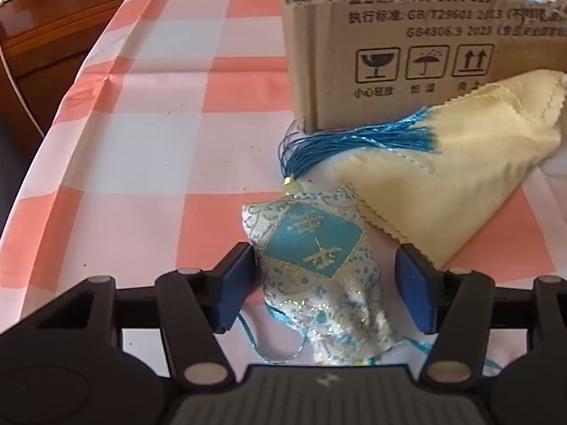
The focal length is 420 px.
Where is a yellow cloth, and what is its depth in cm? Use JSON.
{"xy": [449, 165], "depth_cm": 19.6}
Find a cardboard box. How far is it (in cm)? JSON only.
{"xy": [471, 60], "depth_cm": 18.9}
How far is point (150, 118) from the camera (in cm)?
22.0
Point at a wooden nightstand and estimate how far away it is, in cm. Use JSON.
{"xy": [55, 15], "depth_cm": 43.8}
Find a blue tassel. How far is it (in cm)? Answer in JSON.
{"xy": [360, 137], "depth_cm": 20.7}
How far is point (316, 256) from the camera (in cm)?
13.5
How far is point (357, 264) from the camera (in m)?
0.134
